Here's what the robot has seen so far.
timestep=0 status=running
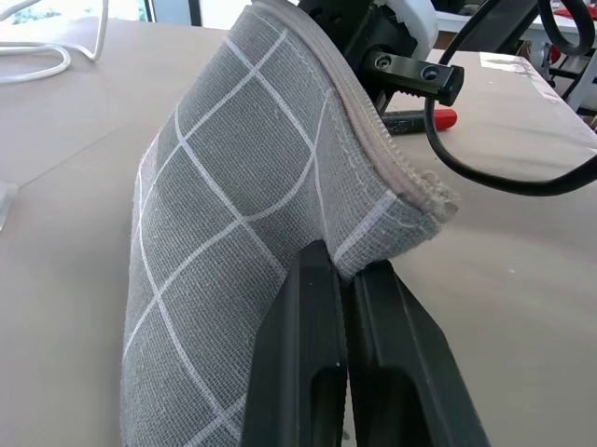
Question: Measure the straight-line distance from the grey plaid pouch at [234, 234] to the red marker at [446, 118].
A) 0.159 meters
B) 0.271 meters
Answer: B) 0.271 meters

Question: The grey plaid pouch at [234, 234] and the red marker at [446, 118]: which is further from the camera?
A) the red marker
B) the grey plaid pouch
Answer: A) the red marker

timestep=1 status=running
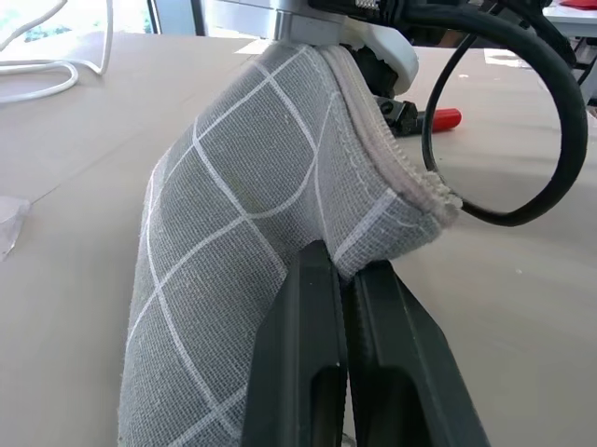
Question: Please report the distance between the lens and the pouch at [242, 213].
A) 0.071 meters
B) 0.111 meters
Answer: B) 0.111 meters

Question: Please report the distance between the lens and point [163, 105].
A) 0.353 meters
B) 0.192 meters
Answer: A) 0.353 meters

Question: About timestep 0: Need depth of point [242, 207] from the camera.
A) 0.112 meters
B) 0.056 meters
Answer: A) 0.112 meters

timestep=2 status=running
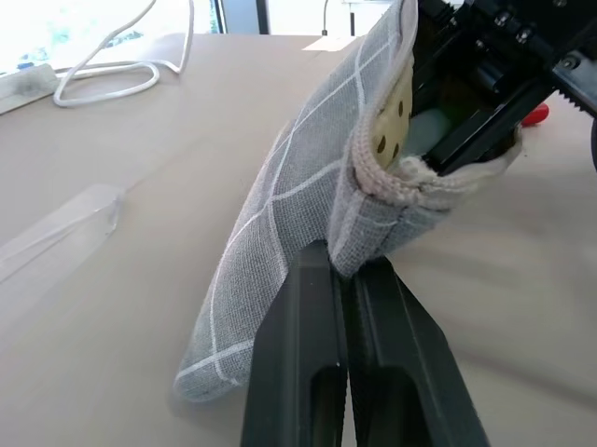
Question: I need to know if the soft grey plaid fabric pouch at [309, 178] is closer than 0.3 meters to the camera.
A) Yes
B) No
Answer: A) Yes

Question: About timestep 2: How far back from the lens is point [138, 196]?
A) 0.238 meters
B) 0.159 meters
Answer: A) 0.238 meters

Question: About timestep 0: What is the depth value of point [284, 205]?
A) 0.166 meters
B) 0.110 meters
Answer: B) 0.110 meters

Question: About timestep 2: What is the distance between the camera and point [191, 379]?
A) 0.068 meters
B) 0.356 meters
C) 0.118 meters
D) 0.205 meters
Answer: C) 0.118 meters

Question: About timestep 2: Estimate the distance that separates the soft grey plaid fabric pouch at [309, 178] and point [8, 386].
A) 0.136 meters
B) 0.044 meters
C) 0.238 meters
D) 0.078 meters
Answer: A) 0.136 meters

